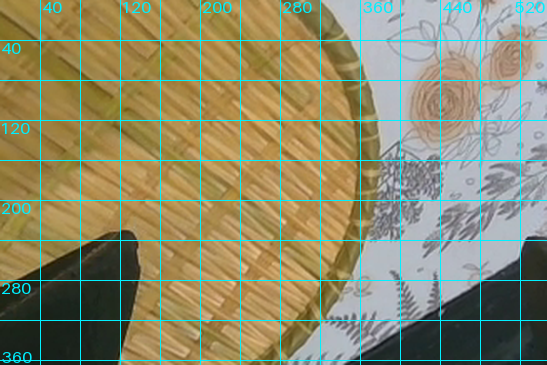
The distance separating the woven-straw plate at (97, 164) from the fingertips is 0.098 m.
